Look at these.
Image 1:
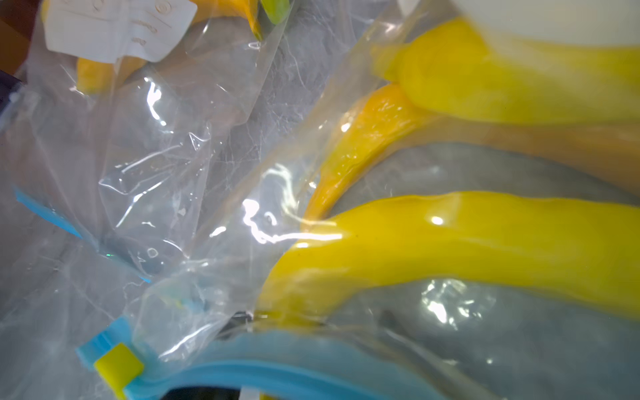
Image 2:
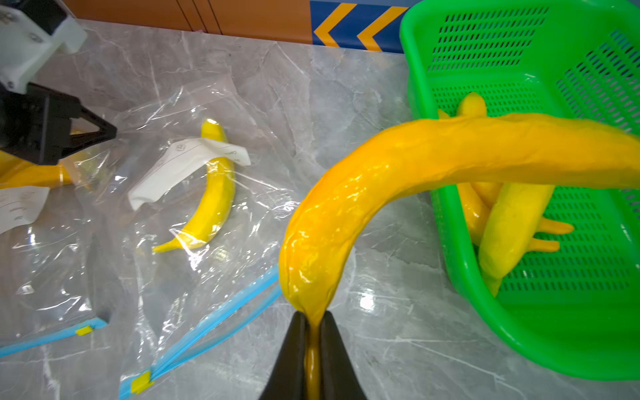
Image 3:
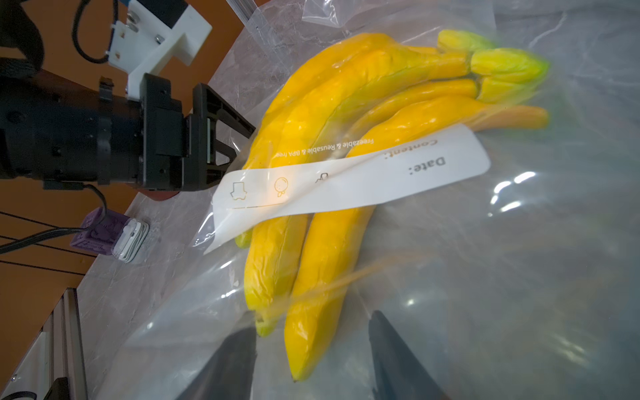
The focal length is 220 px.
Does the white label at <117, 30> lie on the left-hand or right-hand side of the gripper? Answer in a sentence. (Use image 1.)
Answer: Relative to my fingers, the white label at <117, 30> is on my left.
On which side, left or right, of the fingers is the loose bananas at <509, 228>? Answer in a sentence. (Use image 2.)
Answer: To line up with the loose bananas at <509, 228>, the gripper must shift right.
